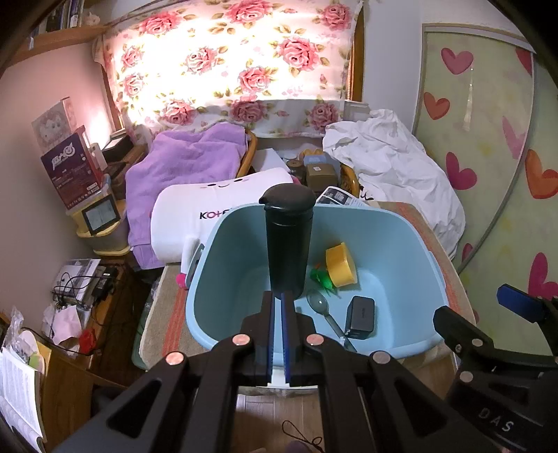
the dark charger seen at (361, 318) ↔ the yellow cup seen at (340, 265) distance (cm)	10
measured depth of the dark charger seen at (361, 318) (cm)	32
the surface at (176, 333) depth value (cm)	35
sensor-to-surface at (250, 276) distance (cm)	43
